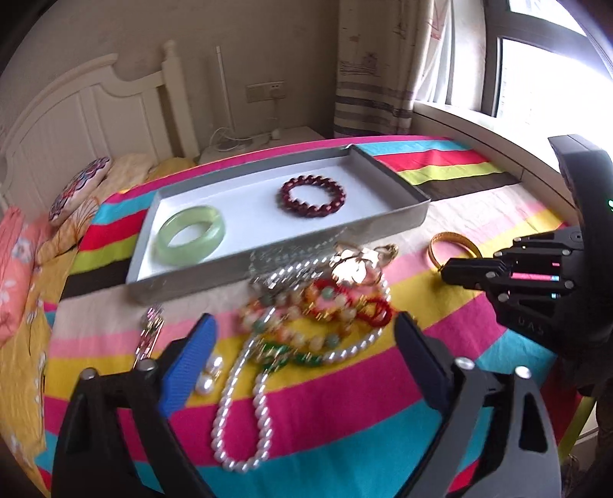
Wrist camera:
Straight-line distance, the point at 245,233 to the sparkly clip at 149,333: 0.134 m.
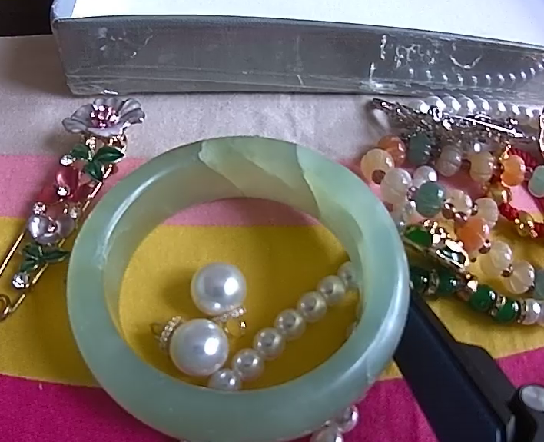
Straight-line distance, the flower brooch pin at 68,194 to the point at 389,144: 0.098 m.
